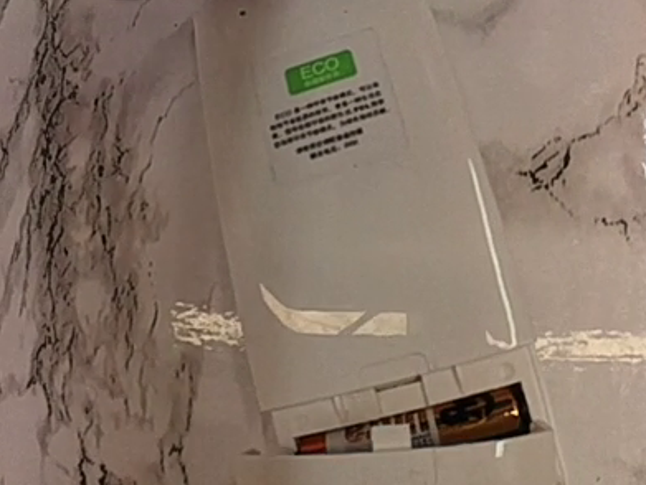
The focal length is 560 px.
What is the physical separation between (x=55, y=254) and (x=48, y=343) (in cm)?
2.4

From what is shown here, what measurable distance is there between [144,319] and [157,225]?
23mm

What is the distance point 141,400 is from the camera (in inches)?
5.06

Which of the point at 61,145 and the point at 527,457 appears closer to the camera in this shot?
the point at 527,457

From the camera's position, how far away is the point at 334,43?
0.115 meters

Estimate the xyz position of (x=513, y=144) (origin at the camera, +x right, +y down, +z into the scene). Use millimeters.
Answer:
(42, -22, 119)

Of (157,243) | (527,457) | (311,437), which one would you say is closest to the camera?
(527,457)

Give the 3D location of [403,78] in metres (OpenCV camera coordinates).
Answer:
(0.016, -0.034, 0.110)

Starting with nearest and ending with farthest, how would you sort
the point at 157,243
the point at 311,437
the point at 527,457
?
the point at 527,457, the point at 311,437, the point at 157,243

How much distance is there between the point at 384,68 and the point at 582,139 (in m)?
0.048

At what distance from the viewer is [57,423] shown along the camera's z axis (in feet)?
0.437

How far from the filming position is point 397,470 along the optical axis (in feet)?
0.270

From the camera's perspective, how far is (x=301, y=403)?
10.4cm

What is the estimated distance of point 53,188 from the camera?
14.8 centimetres

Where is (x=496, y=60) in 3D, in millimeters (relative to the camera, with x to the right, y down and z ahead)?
(41, -44, 124)

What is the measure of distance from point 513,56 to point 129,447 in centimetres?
13.3

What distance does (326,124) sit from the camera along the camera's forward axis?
0.112 meters

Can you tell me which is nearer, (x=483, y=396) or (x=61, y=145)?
(x=483, y=396)

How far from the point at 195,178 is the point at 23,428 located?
0.278 feet

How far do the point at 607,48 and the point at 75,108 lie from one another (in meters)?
0.147

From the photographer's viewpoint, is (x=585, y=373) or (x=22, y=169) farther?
(x=22, y=169)

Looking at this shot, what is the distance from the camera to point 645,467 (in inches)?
3.86

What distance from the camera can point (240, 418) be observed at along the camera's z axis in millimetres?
122
